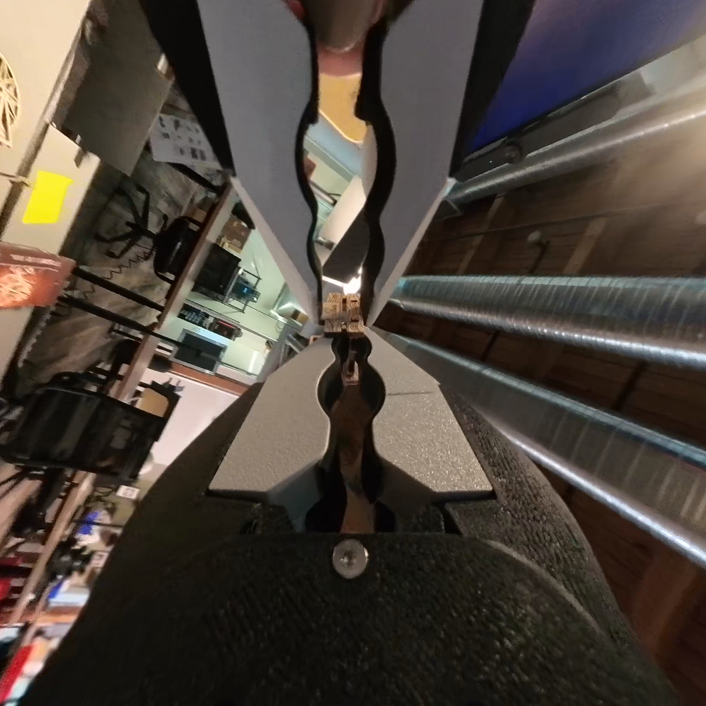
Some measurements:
shallower of the point at (32, 462) and the point at (467, 283) = the point at (32, 462)
shallower of the point at (335, 305) and the point at (655, 316) = the point at (335, 305)
shallower of the point at (348, 426) and the point at (459, 195) = the point at (459, 195)
camera-to-point at (0, 589) distance = 3.5m
range the point at (32, 462) to the point at (467, 283) = 3.3m
